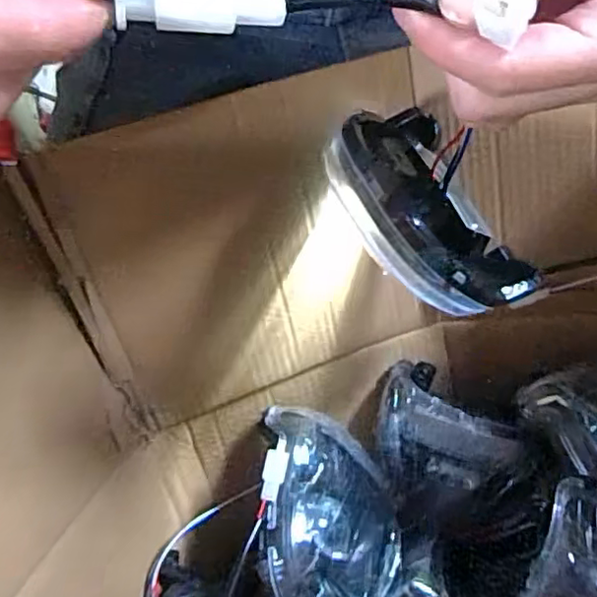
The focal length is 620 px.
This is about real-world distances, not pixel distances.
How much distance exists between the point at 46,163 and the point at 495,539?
0.376m

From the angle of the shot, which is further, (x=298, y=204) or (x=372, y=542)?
(x=372, y=542)

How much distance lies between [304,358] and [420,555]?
0.545 ft

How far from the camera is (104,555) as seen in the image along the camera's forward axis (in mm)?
413

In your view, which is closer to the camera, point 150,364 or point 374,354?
point 150,364

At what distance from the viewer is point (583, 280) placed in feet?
1.432

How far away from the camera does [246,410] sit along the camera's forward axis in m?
0.472

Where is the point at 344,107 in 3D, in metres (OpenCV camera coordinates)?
(0.029, -0.122, 0.385)

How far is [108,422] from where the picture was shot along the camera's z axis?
409 mm

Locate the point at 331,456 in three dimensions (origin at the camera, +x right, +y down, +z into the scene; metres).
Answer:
(0.024, 0.109, 0.443)

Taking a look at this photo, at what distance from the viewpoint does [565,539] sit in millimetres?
330

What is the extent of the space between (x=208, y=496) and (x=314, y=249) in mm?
204

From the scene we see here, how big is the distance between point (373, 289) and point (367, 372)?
7.5 centimetres

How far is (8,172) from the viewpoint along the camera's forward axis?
32.1cm

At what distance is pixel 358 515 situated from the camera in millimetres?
445

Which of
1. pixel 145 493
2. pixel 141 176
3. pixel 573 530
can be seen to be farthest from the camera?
pixel 145 493

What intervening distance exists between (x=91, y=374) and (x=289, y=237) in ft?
0.486

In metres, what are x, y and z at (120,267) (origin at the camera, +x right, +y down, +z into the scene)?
(-0.104, -0.019, 0.374)

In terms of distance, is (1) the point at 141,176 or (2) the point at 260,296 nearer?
(1) the point at 141,176

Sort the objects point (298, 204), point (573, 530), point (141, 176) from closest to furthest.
1. point (573, 530)
2. point (141, 176)
3. point (298, 204)

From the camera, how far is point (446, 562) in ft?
1.502

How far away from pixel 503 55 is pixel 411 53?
236 mm

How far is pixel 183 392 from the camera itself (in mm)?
438
